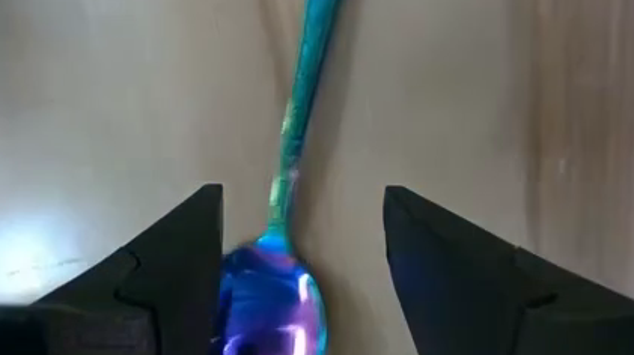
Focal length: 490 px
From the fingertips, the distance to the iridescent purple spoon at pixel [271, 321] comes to 5 centimeters.
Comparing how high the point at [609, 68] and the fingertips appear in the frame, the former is higher.
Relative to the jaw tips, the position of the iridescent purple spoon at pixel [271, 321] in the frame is lower.
